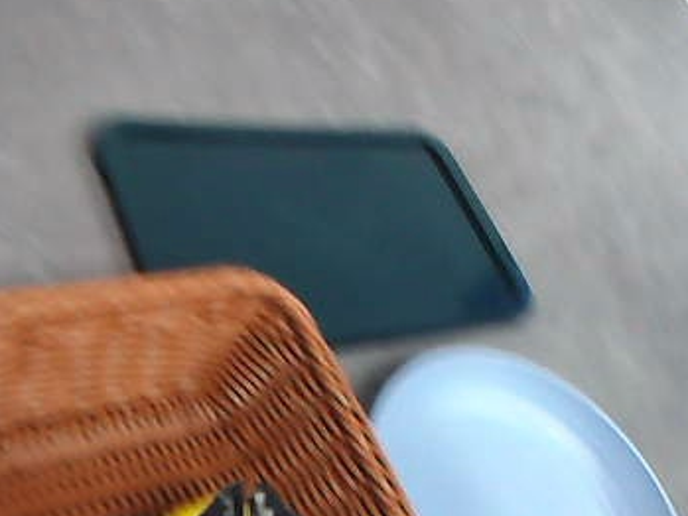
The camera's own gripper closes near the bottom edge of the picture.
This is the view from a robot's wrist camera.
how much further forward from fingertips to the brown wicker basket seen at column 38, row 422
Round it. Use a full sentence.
The fingertips would come level with the brown wicker basket seen at column 38, row 422 after a forward move of 23 cm.
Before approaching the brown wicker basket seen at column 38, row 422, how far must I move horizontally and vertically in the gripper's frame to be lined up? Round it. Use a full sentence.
The in-plane displacement from the gripper axis to the brown wicker basket seen at column 38, row 422 amounts to 9 cm left and 10 cm down.
